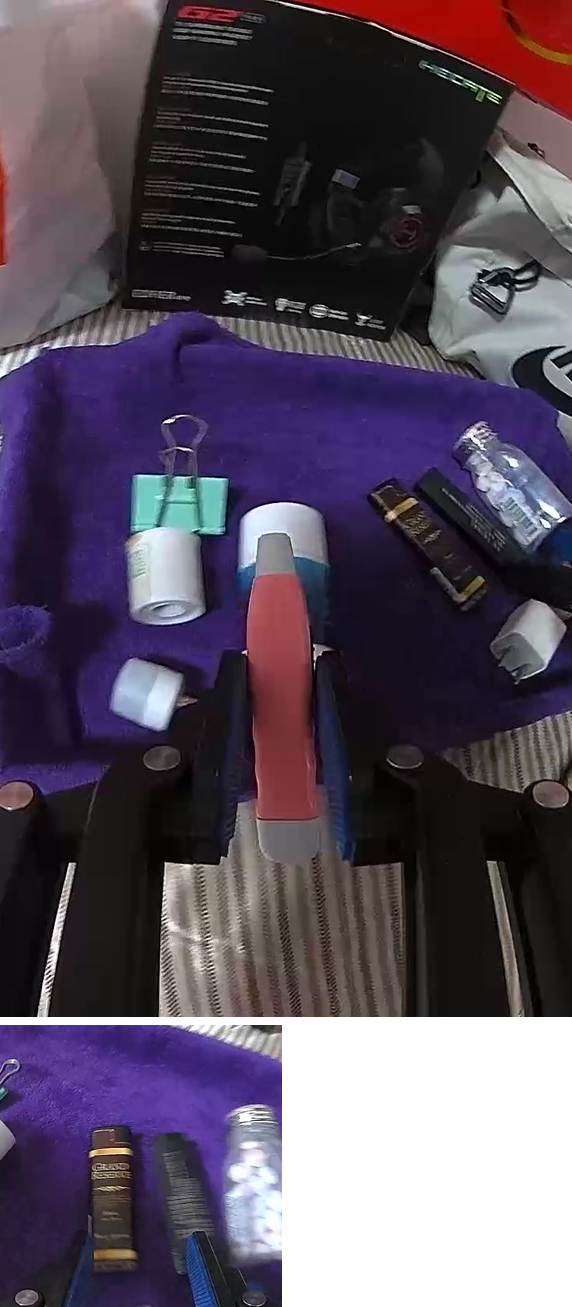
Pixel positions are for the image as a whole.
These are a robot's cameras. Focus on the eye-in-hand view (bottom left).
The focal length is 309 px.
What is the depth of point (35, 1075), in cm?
21.1
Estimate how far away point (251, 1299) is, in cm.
7.6
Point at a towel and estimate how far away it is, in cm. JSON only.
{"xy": [134, 1060], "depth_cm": 20.4}
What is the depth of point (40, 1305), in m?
0.072
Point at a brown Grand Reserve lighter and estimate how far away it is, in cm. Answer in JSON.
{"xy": [113, 1195], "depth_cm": 15.4}
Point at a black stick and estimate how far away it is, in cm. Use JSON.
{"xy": [182, 1191], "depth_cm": 15.3}
